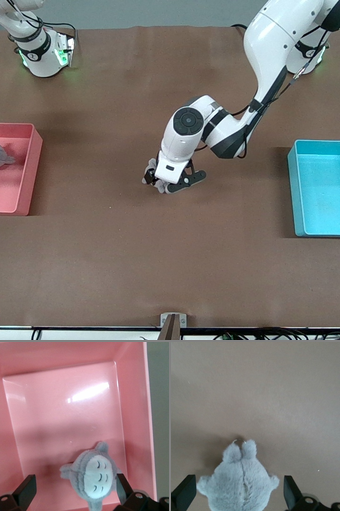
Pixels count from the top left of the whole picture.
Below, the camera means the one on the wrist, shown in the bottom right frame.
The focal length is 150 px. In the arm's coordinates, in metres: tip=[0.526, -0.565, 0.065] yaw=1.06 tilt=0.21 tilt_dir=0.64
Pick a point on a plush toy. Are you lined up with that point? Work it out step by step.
Plush toy: pixel (240, 487)
Going straight down, the gripper lands at: (239, 482)
Error right in the image ≈ 0.001 m
Error up in the image ≈ -0.005 m
Image right, in the arm's axes = (cos(yaw), sin(yaw)) = (cos(1.06), sin(1.06)) = (0.489, 0.872)
Image up, in the arm's axes = (-sin(yaw), cos(yaw)) = (-0.872, 0.489)
Move = error right · image right + error up · image up = 0.001 · (0.489, 0.872) + (-0.005) · (-0.872, 0.489) = (0.005, -0.002) m
Goal = tip + move = (0.526, -0.565) + (0.005, -0.002) = (0.531, -0.567) m
Distance to move = √(0.005² + (-0.002)²) = 0.005 m
Lined up (within 0.02 m)? 0.005 < 0.02, so yes
